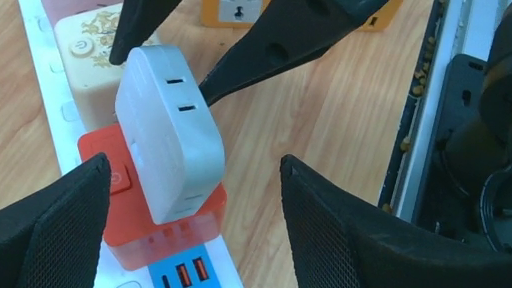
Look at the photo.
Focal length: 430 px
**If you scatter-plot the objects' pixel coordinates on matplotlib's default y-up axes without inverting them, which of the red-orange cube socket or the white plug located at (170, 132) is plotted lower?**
the white plug

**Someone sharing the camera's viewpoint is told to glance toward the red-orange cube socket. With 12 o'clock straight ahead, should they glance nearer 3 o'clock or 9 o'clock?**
9 o'clock

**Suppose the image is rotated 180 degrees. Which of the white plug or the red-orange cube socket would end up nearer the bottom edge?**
the white plug

